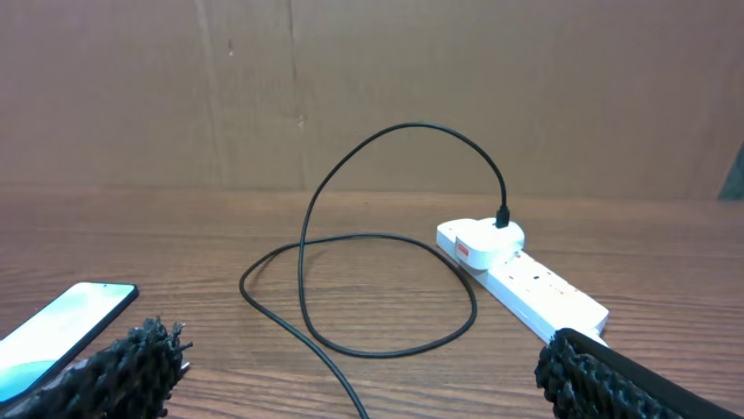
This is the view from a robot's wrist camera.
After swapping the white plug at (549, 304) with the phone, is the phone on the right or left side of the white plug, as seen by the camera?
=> right
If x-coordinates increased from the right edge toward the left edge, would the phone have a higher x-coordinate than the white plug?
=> yes
